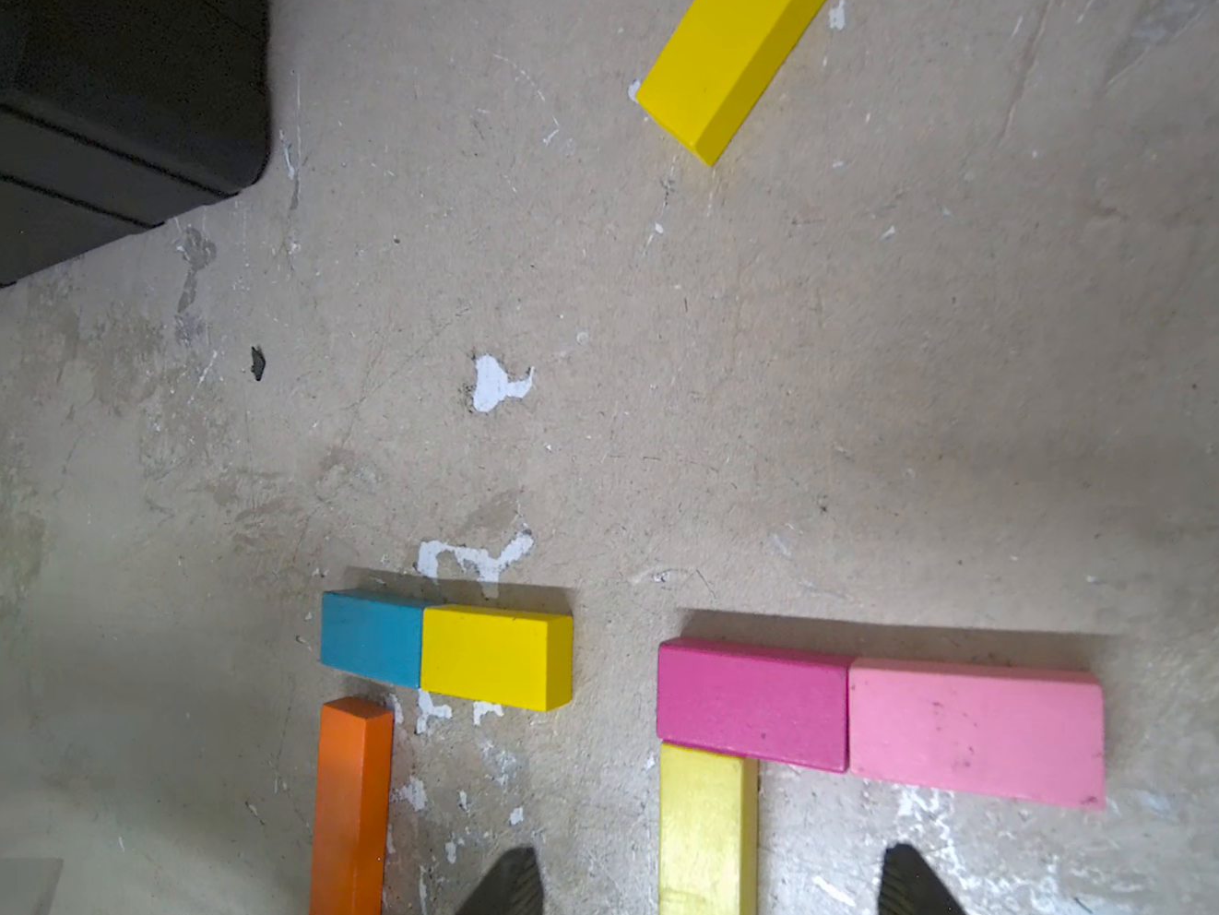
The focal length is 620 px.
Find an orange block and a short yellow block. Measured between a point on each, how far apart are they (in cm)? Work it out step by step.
Orange block: pixel (353, 720), depth ~ 25.8 cm
Short yellow block: pixel (495, 655), depth ~ 22.5 cm
Gap across the image ~ 7.7 cm
Depth gap = 25.8 - 22.5 = 3.3 cm
Straight-line distance = sqrt(gap across the image**2 + depth gap**2) = sqrt(7.7**2 + 3.3**2) = 8.4 cm
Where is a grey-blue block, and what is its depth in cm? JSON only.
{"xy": [372, 624], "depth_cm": 25.2}
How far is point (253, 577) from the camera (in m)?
0.310
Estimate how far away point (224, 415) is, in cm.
32.0
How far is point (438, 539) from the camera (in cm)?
25.8
